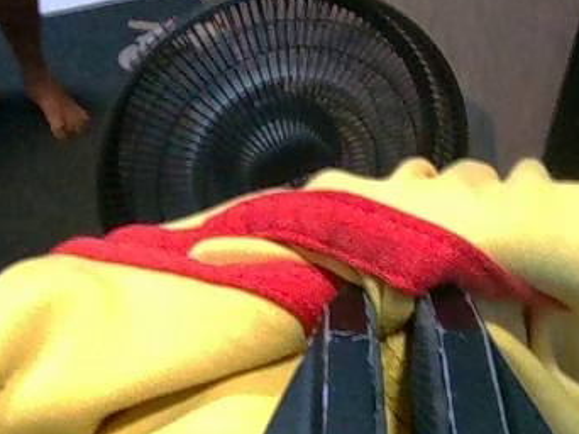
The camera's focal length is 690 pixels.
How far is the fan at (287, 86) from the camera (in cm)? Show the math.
Real span: about 28.8 cm
Endpoints: (109, 123), (442, 55)
Apparent span = sqrt((442 - 109)^2 + (123 - 55)^2) = 340 px
Depth = focal length * real span / apparent span = 690 * 28.8 / 340 = 58.4 cm
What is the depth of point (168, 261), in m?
0.116
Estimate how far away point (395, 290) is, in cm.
10.3
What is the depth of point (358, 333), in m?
0.094
